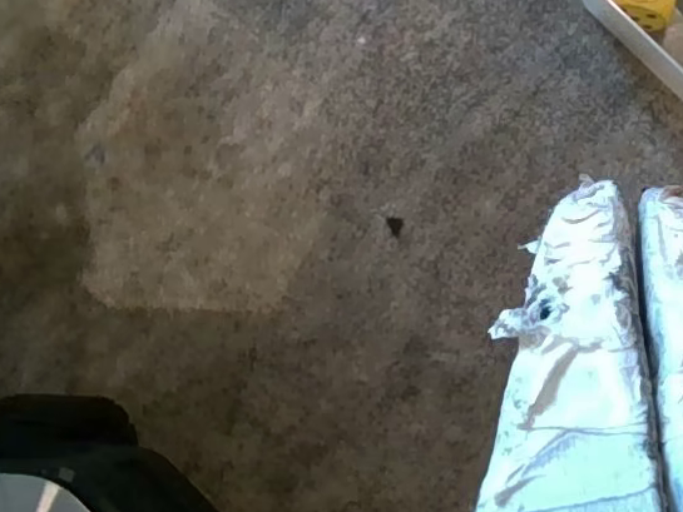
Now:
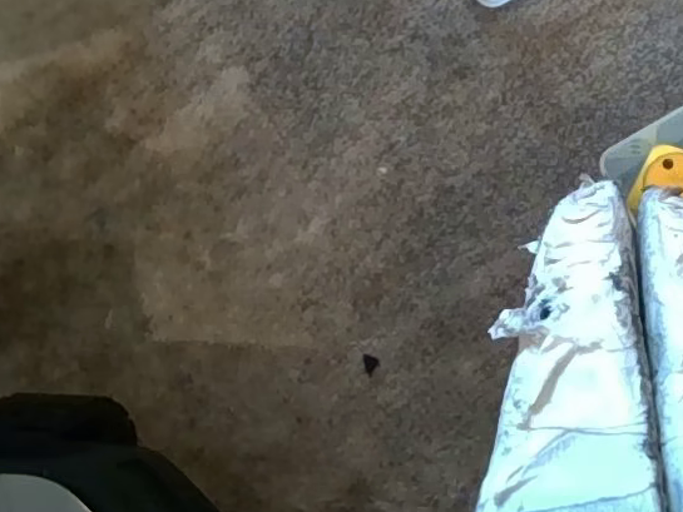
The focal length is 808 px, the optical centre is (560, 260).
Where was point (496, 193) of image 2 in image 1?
[475, 35]
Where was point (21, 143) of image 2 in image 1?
[3, 102]
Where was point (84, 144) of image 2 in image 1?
[65, 88]
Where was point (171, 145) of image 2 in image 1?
[150, 68]
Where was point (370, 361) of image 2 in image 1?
[394, 223]
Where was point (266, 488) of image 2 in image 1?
[324, 369]
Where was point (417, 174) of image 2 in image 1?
[396, 36]
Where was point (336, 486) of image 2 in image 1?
[392, 349]
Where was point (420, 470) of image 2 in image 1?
[468, 314]
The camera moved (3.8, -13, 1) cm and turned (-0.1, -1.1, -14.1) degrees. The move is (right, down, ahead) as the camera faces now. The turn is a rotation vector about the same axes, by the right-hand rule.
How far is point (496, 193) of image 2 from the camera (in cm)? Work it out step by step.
Match in image 1: (475, 35)
Lens distortion: small
Without the rotation = (475, 35) rotated by (0.1, 1.1, 14.1) degrees = (548, 22)
Shift in y = 22 - 193 = -171 px
Pixels from centre = 22 - 260 = -238 px
Depth = (focal length * move down - pixels from centre * move ahead) / shift = (808 * (-13) - (-238) * 1) / (-171) = (-10504 - (-238)) / (-171) = -10266 / (-171) = 60.0 cm
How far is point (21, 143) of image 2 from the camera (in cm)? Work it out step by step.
Match in image 1: (3, 102)
Lens distortion: small
Without the rotation = (3, 102) rotated by (0.1, 1.1, 14.1) degrees = (80, -25)
Shift in y = -25 - 143 = -168 px
Pixels from centre = -25 - 260 = -285 px
Depth = (focal length * move down - pixels from centre * move ahead) / shift = (808 * (-13) - (-285) * 1) / (-168) = (-10504 - (-285)) / (-168) = -10219 / (-168) = 60.8 cm
